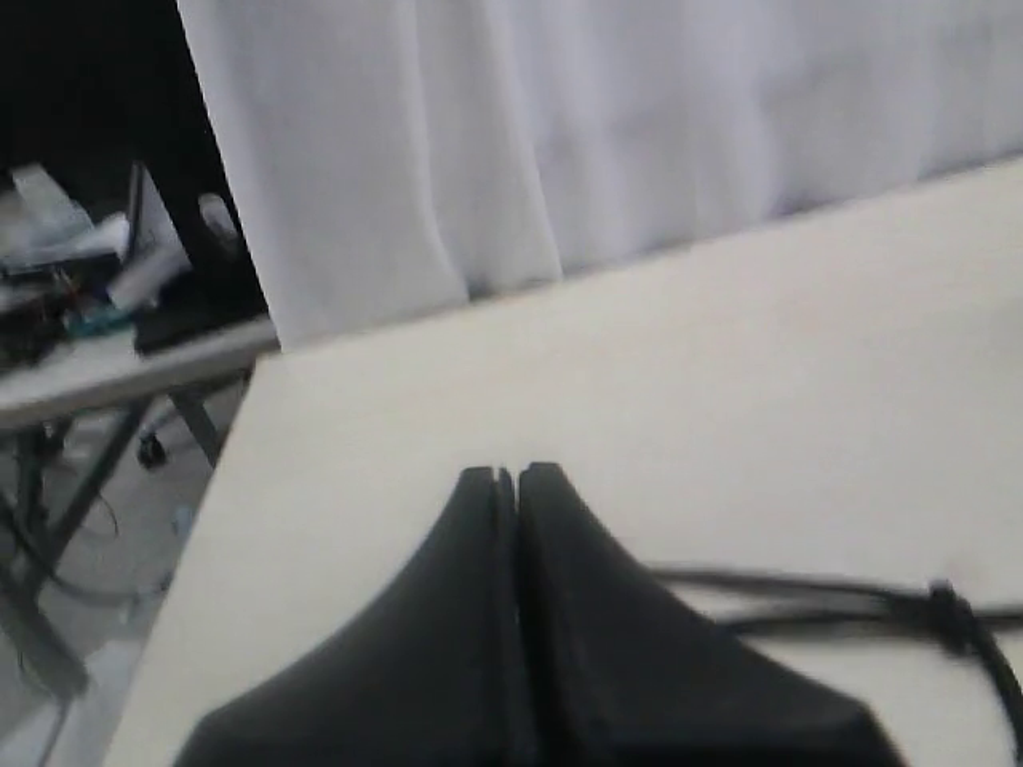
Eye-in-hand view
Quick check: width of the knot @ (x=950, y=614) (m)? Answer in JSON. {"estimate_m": 0.017}
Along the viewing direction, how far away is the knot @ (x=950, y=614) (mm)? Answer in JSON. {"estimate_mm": 332}
